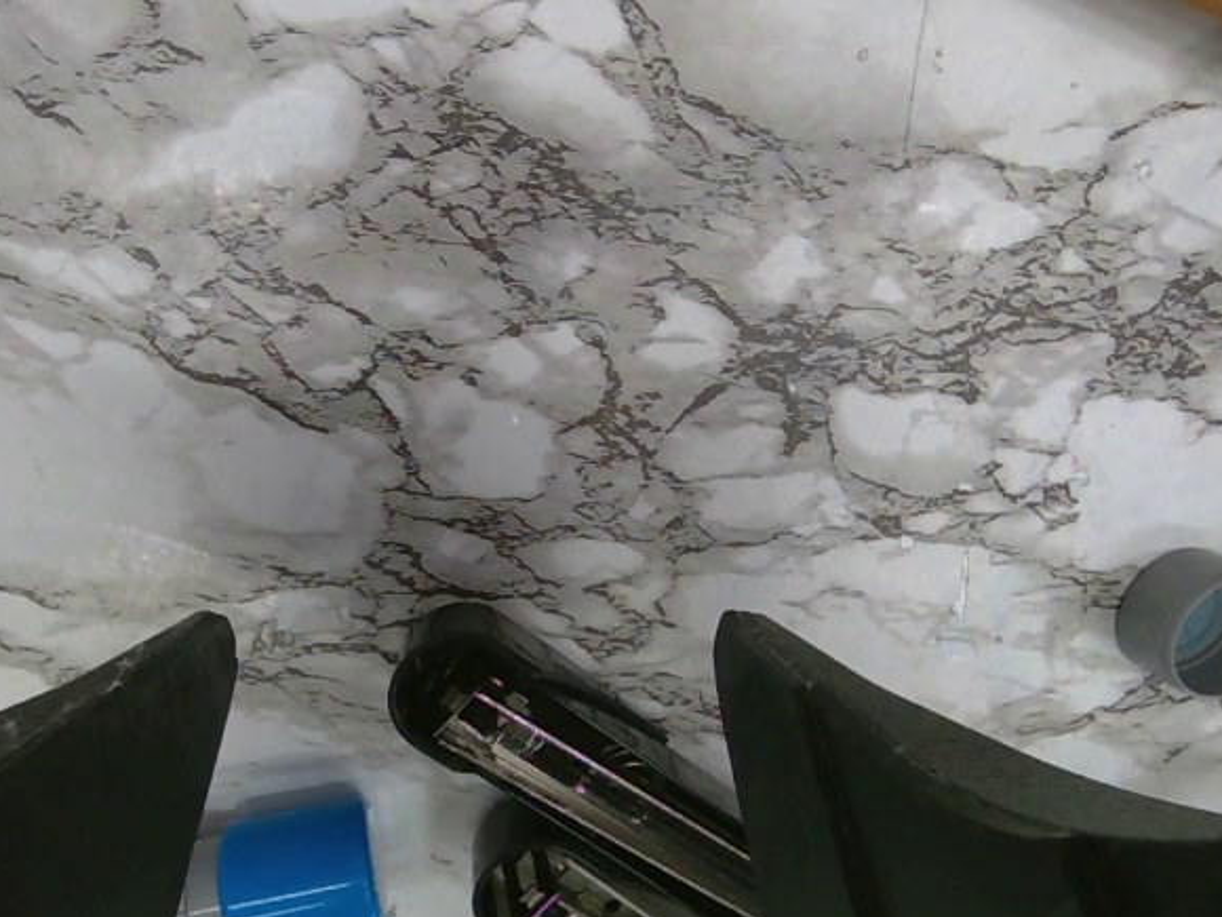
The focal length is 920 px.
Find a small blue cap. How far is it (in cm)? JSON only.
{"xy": [293, 854], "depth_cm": 18.8}
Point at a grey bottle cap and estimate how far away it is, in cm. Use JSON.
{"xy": [1206, 616], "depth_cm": 22.3}
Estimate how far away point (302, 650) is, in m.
0.20
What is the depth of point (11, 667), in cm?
18.8
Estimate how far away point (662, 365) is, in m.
0.19
